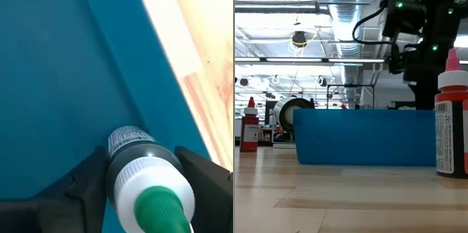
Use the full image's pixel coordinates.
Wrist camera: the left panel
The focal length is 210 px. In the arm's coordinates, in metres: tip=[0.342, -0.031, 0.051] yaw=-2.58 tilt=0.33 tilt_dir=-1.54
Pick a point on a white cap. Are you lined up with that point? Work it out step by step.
White cap: pixel (132, 183)
Spot straight below the gripper: (142, 153)
Gap right in the picture ≈ -0.013 m
Gap up in the picture ≈ -0.001 m
Picture right, in the arm's axes = (cos(yaw), sin(yaw)) = (cos(-2.58), sin(-2.58)) = (-0.846, -0.533)
Picture up, in the arm's axes = (-sin(yaw), cos(yaw)) = (0.533, -0.846)
Move = gap right × picture right + gap up × picture up = -0.013 × (-0.846, -0.533) + (-0.001) × (0.533, -0.846) = (0.010, 0.008) m
Target = tip + move = (0.342, -0.031) + (0.010, 0.008) = (0.352, -0.023) m
Length of the move = √(0.010² + 0.008²) = 0.013 m
Lined up (within 0.02 m)? 0.013 < 0.02, so yes
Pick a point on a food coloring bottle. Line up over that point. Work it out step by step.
Food coloring bottle: pixel (134, 145)
Spot straight below the gripper: (142, 153)
Gap right in the picture ≈ -0.008 m
Gap up in the picture ≈ 0.008 m
Picture right, in the arm's axes = (cos(yaw), sin(yaw)) = (cos(-2.58), sin(-2.58)) = (-0.846, -0.533)
Picture up, in the arm's axes = (-sin(yaw), cos(yaw)) = (0.533, -0.846)
Move = gap right × picture right + gap up × picture up = -0.008 × (-0.846, -0.533) + 0.008 × (0.533, -0.846) = (0.011, -0.003) m
Target = tip + move = (0.342, -0.031) + (0.011, -0.003) = (0.353, -0.034) m
Length of the move = √(0.011² + (-0.003)²) = 0.011 m
Lined up to begin with (within 0.02 m)? 0.011 < 0.02, so yes
